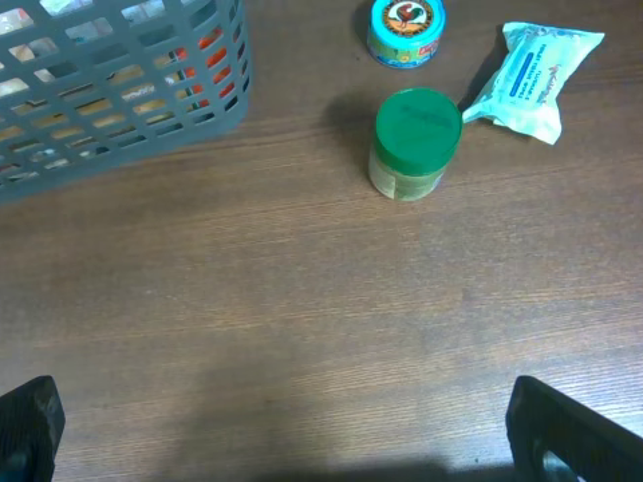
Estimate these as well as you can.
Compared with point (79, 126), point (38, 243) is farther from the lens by 7.6 cm.
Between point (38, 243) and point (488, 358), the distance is 44.0 cm.
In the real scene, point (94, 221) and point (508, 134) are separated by 41.7 cm, point to point.
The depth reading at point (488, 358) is 37.5 cm.
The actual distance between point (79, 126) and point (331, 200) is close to 22.9 cm.
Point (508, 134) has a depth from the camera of 43.0 cm.
